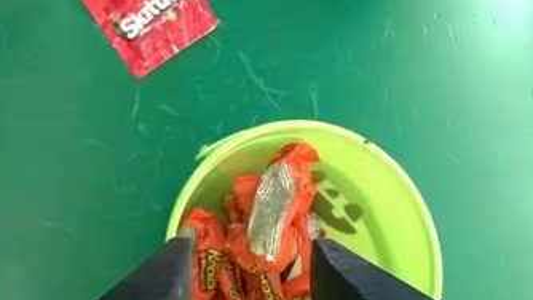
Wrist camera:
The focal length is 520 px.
Are both of these false from the camera's view: 'the red packet at column 144, row 2 is right of the gripper' and 'the gripper is left of the red packet at column 144, row 2'?
Answer:
yes
Relative to the red packet at column 144, row 2, which way, right or left in the camera view, is the gripper's sideways misalignment?
Answer:
right
